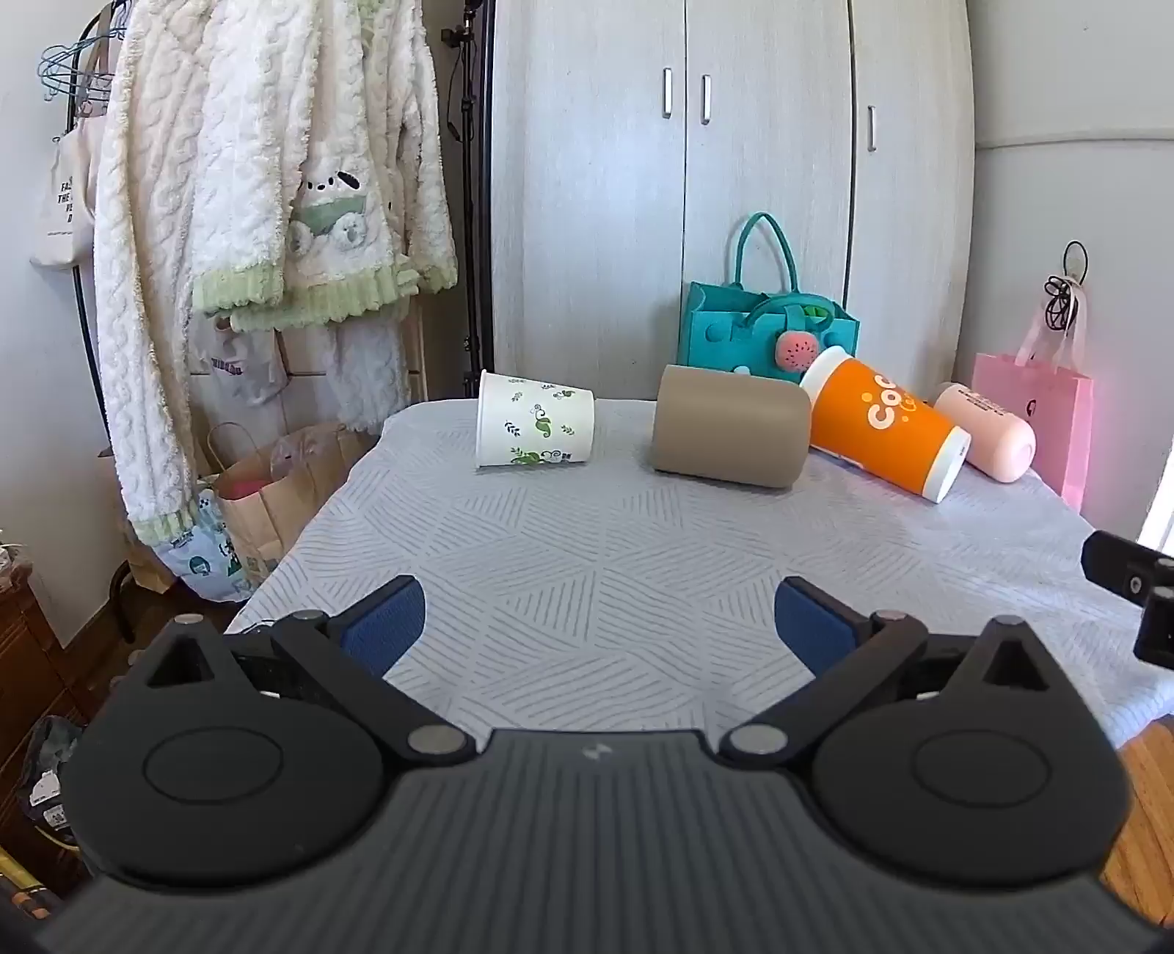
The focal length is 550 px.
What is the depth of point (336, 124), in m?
0.54
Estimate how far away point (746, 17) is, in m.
0.76
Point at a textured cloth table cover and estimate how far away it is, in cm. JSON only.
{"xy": [624, 558], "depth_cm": 29.8}
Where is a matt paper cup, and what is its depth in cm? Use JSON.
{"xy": [533, 429], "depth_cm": 37.0}
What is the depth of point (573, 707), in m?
0.20
